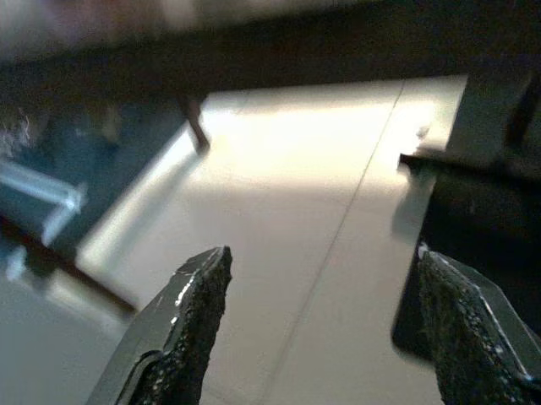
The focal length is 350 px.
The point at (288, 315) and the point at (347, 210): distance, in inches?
Straight line: 13.3in.

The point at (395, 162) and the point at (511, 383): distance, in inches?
Straight line: 40.4in.

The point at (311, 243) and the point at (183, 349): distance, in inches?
Straight line: 35.3in.

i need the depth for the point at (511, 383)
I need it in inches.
It's 2.5in away.

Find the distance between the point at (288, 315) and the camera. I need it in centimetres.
85.6cm from the camera.

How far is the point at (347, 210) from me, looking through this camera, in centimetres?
That's 98.4cm.

